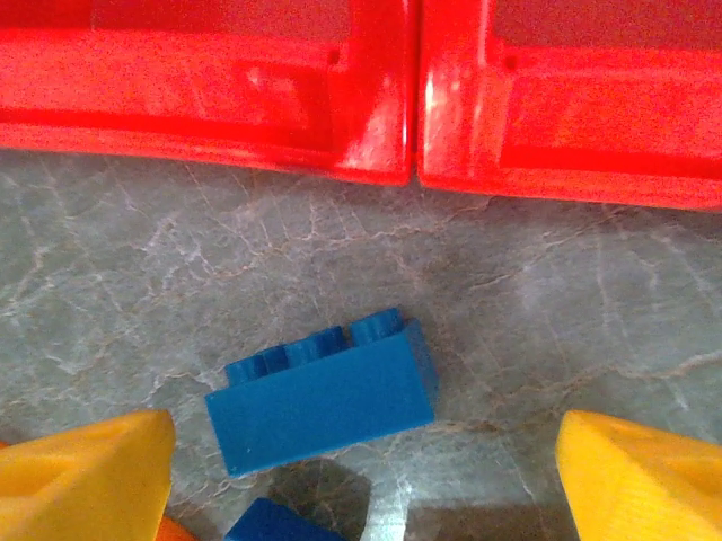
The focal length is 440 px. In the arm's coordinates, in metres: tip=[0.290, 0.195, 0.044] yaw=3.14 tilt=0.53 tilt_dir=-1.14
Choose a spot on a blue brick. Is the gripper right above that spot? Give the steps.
Blue brick: pixel (322, 395)
Going straight down, the gripper lands at: (367, 432)
Error right in the image ≈ -0.009 m
Error up in the image ≈ 0.009 m
Image right, in the arm's axes = (cos(yaw), sin(yaw)) = (cos(3.14), sin(3.14)) = (-1.000, 0.002)
Image up, in the arm's axes = (-sin(yaw), cos(yaw)) = (-0.002, -1.000)
Move = error right × image right + error up × image up = -0.009 × (-1.000, 0.002) + 0.009 × (-0.002, -1.000) = (0.009, -0.009) m
Goal = tip + move = (0.290, 0.195) + (0.009, -0.009) = (0.299, 0.186) m
Distance to move = √(0.009² + (-0.009)²) = 0.013 m
Lined up (within 0.02 m)? 0.013 < 0.02, so yes
